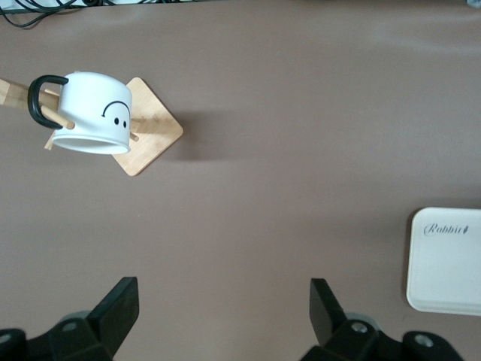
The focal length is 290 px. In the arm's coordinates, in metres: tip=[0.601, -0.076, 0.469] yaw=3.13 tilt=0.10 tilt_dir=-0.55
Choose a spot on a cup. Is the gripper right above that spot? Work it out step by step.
Cup: at (94, 101)
Where the gripper would land: (257, 204)
Error right in the image: about -0.186 m
Error up in the image: about 0.160 m
Image right, in the arm's axes = (cos(yaw), sin(yaw)) = (cos(3.13), sin(3.13)) = (-1.000, 0.012)
Image up, in the arm's axes = (-sin(yaw), cos(yaw)) = (-0.012, -1.000)
Move = error right * image right + error up * image up = -0.186 * (-1.000, 0.012) + 0.160 * (-0.012, -1.000) = (0.184, -0.162) m
Goal = tip + move = (0.601, -0.076) + (0.184, -0.162) = (0.785, -0.238) m
Length of the move = sqrt(0.184^2 + (-0.162)^2) = 0.245 m
Lined up (within 0.02 m)? 0.245 >= 0.02, so no
